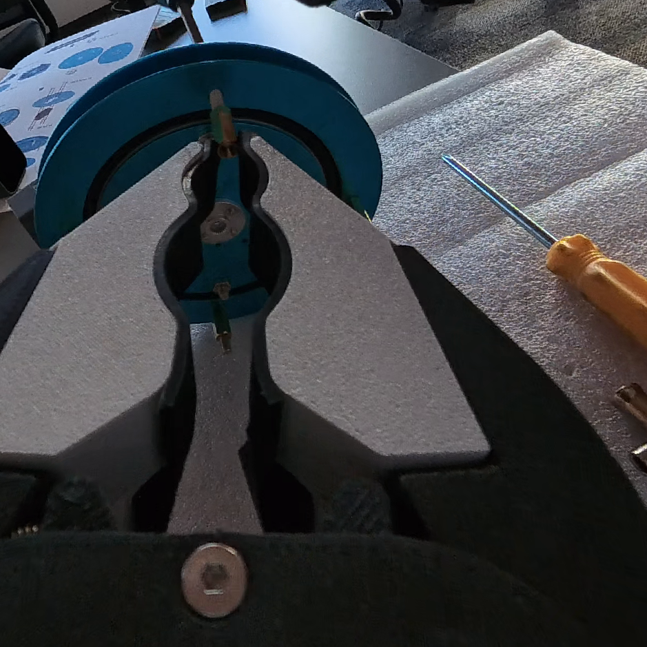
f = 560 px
Depth reading at point <350, 342>? -> 0.082 m
Given point <247, 107> and point <257, 302>, return the one farther from the camera. -> Point <257, 302>
distance camera point <463, 50> -> 1.609 m
Tell me the distance from the camera to point <300, 304>. -> 0.086 m
What distance is point <34, 94> from the camera at? -> 0.444 m
